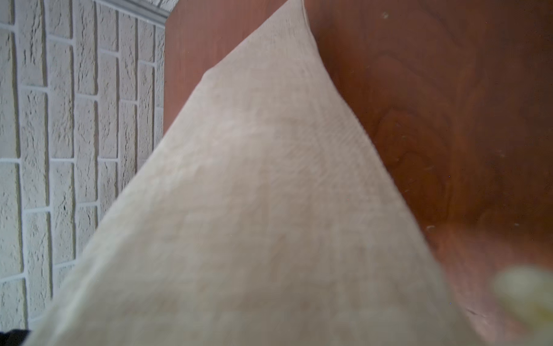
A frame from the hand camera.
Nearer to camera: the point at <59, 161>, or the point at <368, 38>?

That would be the point at <368, 38>.

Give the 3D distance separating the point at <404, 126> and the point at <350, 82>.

approx 5.3cm

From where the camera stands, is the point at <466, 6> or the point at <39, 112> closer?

Should be the point at <466, 6>.

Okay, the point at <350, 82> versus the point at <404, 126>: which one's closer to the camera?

The point at <404, 126>, by the look of it.

